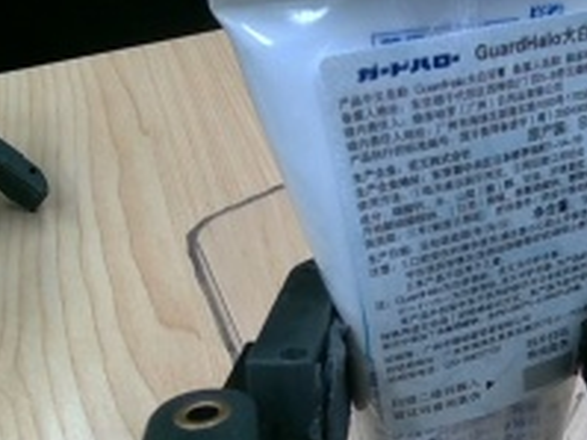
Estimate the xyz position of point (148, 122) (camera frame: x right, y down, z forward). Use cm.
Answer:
(-7.2, -5.0, 35.6)

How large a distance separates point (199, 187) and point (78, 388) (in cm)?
10.7

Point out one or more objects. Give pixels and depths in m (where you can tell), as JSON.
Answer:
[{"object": "white tube", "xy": [473, 122], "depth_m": 0.069}, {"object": "clear plastic box", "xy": [222, 267]}]

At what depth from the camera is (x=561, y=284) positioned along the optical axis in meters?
0.080

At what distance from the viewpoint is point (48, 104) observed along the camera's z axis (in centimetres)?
37.7

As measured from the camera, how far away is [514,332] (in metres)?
0.082

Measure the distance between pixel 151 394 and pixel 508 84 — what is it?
0.677 ft

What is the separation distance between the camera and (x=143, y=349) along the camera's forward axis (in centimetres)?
25.8

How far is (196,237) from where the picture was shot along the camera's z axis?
141 mm

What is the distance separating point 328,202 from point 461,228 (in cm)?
1.6

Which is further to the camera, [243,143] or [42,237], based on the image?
[243,143]

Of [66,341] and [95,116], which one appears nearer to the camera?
[66,341]

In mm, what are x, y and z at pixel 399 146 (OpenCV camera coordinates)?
(12, -8, 70)

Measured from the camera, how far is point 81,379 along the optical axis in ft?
0.829

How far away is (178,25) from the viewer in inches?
51.10

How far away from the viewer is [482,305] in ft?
0.259

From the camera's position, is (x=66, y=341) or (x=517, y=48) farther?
(x=66, y=341)

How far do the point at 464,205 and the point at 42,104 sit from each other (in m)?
0.345
